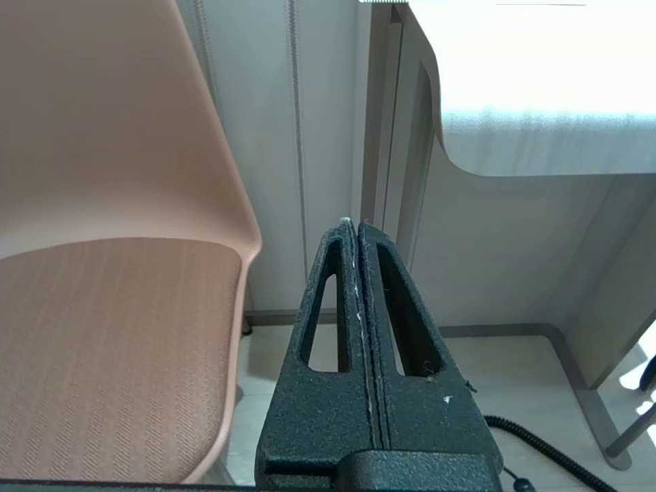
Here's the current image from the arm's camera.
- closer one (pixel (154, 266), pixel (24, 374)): pixel (24, 374)
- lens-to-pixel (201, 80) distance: 523 mm
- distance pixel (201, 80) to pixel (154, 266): 238 mm
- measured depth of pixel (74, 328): 510 mm
